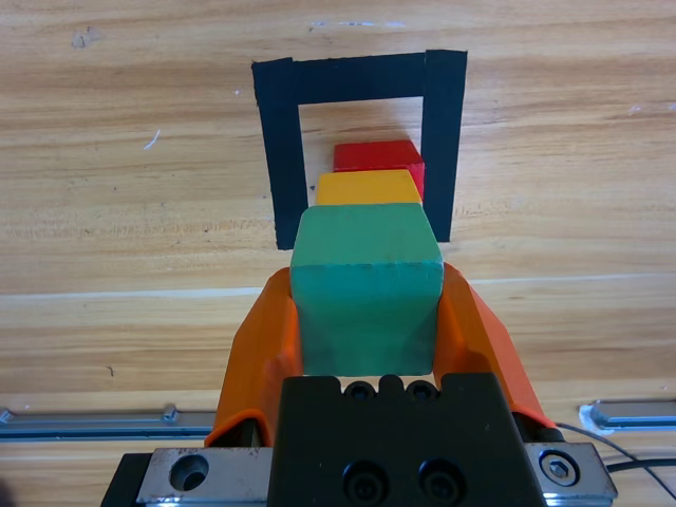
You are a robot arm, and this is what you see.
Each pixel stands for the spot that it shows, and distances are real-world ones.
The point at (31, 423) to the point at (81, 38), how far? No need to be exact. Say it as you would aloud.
twenty-nine centimetres

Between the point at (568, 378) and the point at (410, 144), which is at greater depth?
the point at (568, 378)

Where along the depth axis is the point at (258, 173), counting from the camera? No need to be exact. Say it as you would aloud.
twenty-three centimetres

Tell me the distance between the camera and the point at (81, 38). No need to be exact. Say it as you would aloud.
nineteen centimetres

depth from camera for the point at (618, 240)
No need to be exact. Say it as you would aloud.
twenty-four centimetres

